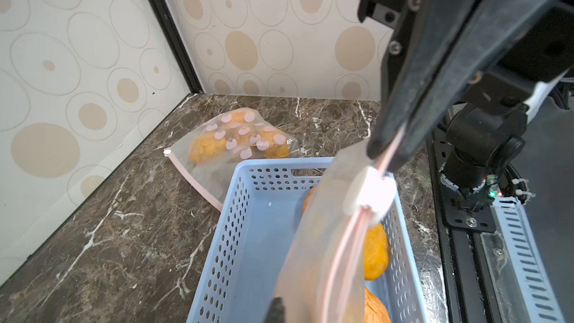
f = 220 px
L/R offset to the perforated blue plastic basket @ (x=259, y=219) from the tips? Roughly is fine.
3 in left.
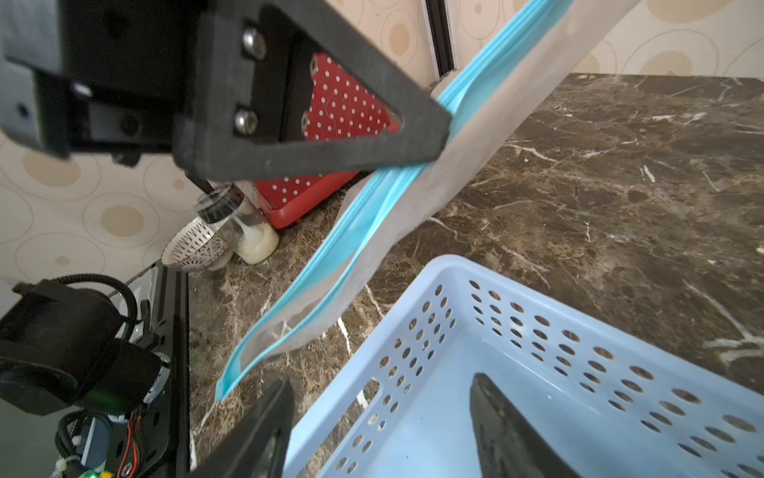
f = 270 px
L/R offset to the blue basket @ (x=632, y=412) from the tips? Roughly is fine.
5 in right.
